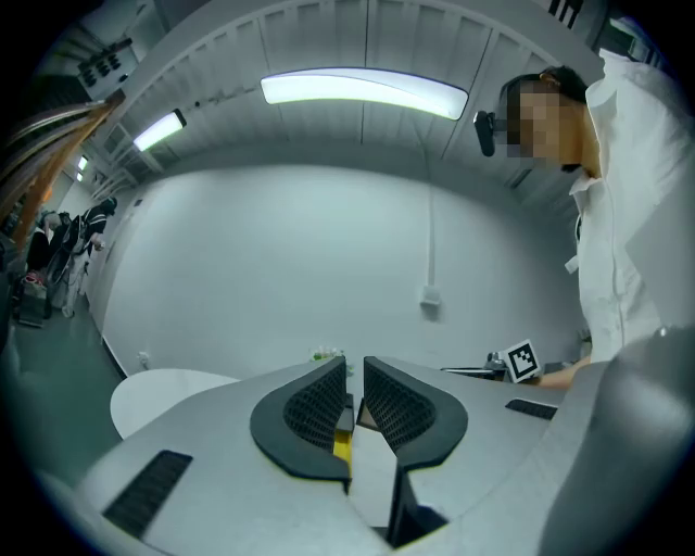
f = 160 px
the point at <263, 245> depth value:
88.2 cm.
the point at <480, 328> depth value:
72.2 cm.
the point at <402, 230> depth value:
90.5 cm.
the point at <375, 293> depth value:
79.1 cm.
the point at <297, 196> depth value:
99.7 cm.
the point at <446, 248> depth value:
86.9 cm.
